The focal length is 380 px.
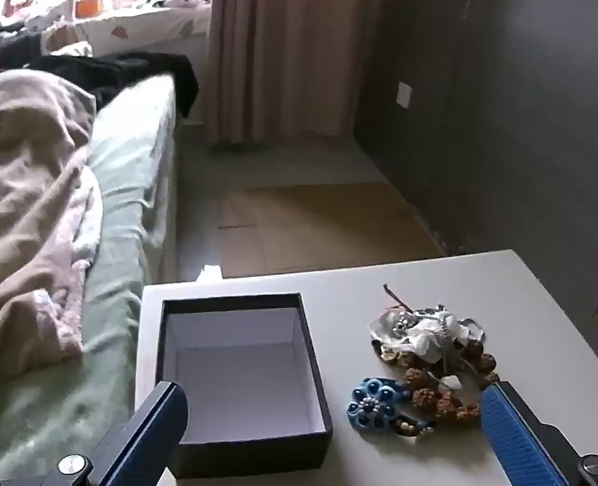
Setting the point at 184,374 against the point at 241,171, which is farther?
the point at 241,171

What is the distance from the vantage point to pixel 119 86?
90.6cm

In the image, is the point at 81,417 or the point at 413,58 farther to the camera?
the point at 413,58

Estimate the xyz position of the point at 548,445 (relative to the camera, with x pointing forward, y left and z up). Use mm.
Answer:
(64, -57, -46)

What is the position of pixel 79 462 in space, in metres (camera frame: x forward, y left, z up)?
(0.064, 0.050, -0.047)

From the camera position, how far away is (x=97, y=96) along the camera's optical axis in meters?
0.78

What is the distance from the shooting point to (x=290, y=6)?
1290 millimetres

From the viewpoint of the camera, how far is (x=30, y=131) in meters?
0.44

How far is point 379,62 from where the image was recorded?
1.43 m

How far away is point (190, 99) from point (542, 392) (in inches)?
51.51

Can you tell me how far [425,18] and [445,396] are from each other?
1260 mm

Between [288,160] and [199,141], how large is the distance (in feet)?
1.37

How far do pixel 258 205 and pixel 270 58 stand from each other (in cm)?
63.2

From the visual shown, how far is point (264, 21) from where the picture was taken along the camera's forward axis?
4.260 feet

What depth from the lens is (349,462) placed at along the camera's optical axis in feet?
0.75

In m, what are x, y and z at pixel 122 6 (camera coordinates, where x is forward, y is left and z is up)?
(1.605, 0.971, 1.291)

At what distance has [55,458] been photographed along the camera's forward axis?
0.670 feet

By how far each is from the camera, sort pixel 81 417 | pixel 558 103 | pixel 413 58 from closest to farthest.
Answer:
pixel 81 417
pixel 558 103
pixel 413 58

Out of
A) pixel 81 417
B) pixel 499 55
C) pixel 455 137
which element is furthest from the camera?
pixel 455 137

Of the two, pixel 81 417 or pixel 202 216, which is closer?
pixel 81 417

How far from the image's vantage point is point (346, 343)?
0.31m

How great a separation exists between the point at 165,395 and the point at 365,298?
11.18 inches

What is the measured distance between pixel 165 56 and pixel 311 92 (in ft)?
2.29
